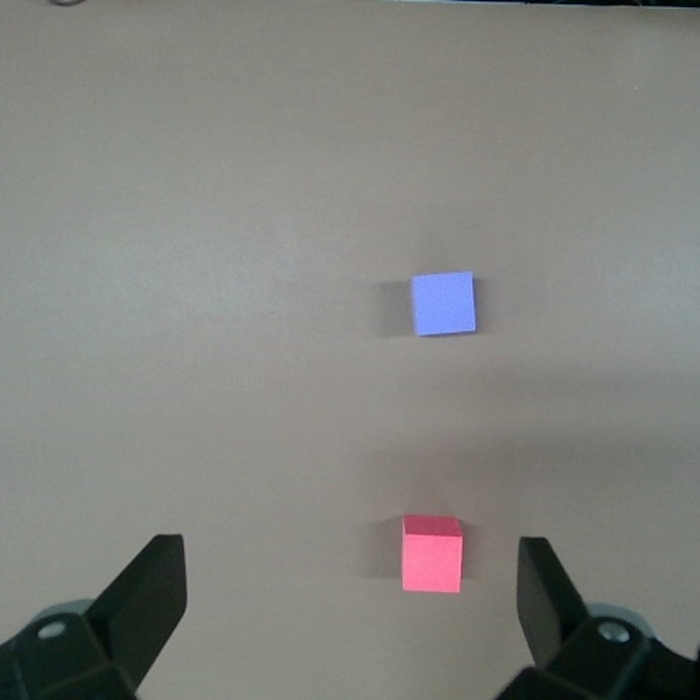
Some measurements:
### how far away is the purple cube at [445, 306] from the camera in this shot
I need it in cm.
Approximately 57.9 cm.

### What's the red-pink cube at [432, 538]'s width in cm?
Approximately 6.2 cm.

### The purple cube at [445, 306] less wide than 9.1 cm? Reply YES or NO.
YES.

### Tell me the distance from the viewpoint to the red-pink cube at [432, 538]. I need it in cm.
Approximately 59.7 cm.

